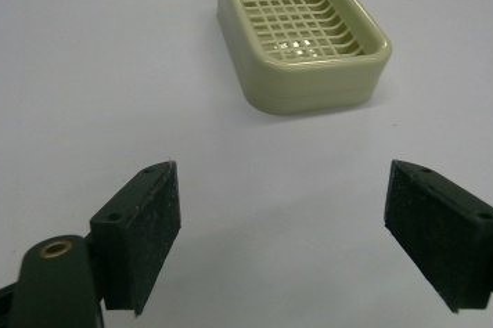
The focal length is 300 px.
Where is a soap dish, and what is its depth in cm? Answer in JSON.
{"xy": [308, 43], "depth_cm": 19.7}
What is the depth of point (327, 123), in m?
0.179
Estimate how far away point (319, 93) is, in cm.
16.9
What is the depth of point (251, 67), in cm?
16.8
